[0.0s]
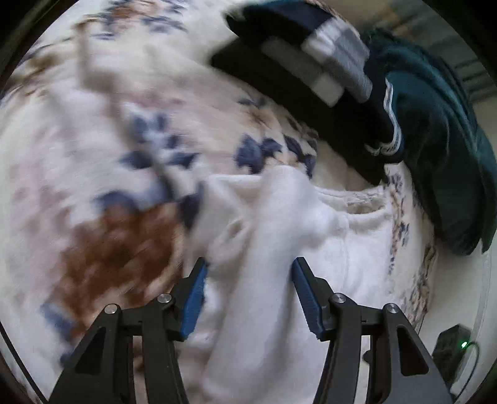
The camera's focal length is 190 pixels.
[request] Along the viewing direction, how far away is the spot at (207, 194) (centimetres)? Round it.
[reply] roughly 12 centimetres
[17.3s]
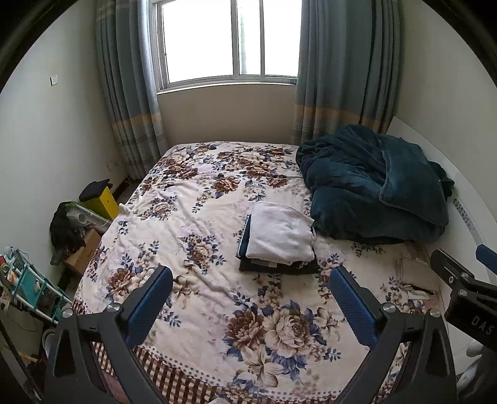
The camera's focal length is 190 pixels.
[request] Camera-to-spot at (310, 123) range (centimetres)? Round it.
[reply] roughly 109 centimetres
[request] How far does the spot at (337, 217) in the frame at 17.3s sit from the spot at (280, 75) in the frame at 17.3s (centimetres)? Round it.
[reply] roughly 103 centimetres
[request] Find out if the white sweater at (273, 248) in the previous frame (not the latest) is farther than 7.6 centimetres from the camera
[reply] yep
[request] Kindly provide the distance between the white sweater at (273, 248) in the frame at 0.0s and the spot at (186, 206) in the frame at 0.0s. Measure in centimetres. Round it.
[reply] roughly 6 centimetres
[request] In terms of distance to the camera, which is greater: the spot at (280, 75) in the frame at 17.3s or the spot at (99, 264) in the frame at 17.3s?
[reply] the spot at (280, 75) in the frame at 17.3s
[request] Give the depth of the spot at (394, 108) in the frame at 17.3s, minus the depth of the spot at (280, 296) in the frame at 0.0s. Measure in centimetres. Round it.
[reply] 76 centimetres
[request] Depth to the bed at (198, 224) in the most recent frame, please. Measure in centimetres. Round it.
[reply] roughly 67 centimetres
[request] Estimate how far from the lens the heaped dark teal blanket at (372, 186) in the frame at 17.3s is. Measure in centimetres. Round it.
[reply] roughly 57 centimetres
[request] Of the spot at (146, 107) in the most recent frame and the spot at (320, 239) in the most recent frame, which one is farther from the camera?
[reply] the spot at (146, 107) in the most recent frame
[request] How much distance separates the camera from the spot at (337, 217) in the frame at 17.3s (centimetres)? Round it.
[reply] roughly 61 centimetres
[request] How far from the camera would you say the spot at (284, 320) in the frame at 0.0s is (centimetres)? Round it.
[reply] roughly 10 centimetres
